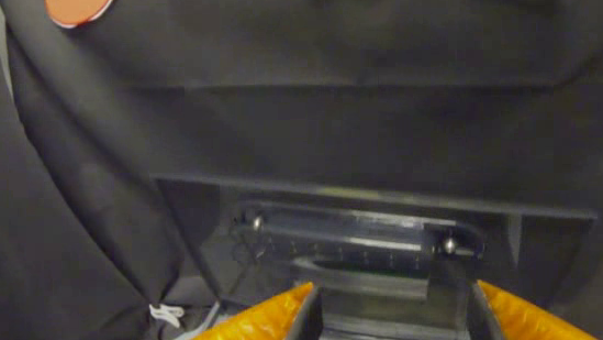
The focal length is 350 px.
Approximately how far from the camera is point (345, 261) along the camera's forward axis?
0.267 metres

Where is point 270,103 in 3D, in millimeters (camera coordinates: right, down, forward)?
(-53, -120, 566)

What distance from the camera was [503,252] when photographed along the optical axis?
0.222 meters

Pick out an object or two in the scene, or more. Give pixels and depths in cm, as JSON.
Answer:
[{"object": "raised lid", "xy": [363, 245], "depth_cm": 24.7}]

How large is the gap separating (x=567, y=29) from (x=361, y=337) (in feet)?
1.741

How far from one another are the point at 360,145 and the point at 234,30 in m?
0.295

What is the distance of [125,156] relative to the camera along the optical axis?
747 millimetres

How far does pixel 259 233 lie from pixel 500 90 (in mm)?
410

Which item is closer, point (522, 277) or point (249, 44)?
point (522, 277)

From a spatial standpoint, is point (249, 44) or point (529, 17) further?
point (249, 44)

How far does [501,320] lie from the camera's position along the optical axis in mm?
102

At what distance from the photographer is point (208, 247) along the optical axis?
1.098 ft

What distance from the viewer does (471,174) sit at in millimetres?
557

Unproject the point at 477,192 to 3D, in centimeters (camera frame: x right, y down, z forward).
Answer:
(31.2, 4.9, 58.1)

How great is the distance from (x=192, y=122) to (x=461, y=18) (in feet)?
1.619

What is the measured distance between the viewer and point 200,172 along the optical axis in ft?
2.341

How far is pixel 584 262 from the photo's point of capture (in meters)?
0.633

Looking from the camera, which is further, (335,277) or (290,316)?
(335,277)
